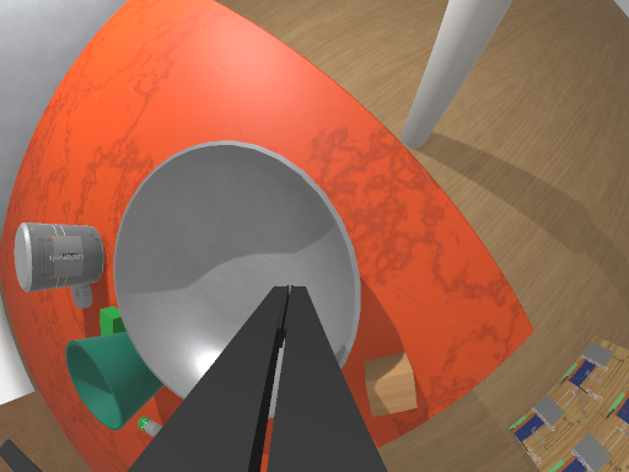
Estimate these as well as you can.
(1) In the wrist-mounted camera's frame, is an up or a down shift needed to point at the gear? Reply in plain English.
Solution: Down, as the camera sees it.
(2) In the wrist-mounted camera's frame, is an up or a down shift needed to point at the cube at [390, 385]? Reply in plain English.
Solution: Down, as the camera sees it.
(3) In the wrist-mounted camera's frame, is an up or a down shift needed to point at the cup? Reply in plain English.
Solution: Down, as the camera sees it.
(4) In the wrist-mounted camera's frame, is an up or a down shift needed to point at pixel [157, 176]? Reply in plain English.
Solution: Up, as the camera sees it.
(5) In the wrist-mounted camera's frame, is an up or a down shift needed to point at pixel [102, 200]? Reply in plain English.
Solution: Up, as the camera sees it.
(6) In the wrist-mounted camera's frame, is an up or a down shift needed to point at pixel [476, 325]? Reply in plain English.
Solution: Down, as the camera sees it.
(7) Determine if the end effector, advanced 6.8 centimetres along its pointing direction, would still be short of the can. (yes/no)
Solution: no
